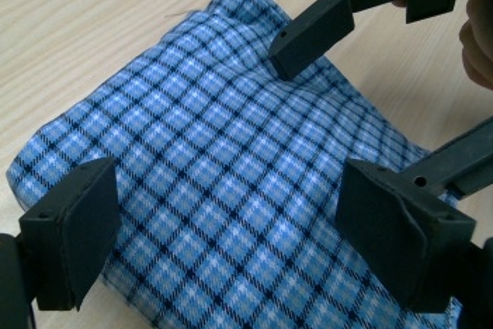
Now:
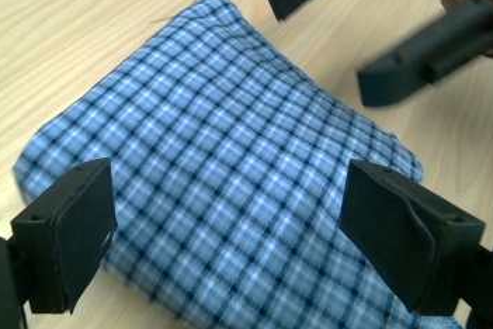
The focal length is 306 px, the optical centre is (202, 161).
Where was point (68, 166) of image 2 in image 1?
[65, 173]
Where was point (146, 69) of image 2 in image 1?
[159, 68]
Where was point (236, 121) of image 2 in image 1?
[254, 131]
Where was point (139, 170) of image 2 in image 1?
[144, 182]
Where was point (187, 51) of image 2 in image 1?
[205, 48]
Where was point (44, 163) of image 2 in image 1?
[38, 169]
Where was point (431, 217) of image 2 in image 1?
on the gripper
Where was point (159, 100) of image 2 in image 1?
[170, 104]
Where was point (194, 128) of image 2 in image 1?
[207, 137]
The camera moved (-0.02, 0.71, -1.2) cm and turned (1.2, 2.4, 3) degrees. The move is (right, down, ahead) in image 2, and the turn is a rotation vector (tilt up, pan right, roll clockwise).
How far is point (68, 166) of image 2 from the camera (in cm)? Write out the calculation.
Same point in image 1: (65, 173)
Lens distortion: small
With the camera's turn undone = (65, 173) rotated by (-1.2, -2.4, -3) degrees = (50, 187)
Shift in y = 187 - 166 = 21 px
Pixels from centre = 187 - 161 = 26 px
Depth = (focal length * move down - pixels from centre * move ahead) / shift = (306 * 0.71 - 26 * (-1.2)) / 21 = (217.26 - (-31.2)) / 21 = 248.46 / 21 = 11.8 cm
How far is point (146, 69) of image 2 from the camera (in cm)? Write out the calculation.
Same point in image 1: (159, 68)
Lens distortion: small
With the camera's turn undone = (159, 68) rotated by (-1.2, -2.4, -3) degrees = (141, 77)
Shift in y = 77 - 69 = 8 px, too small to triangulate
Estimated depth: about 13.9 cm
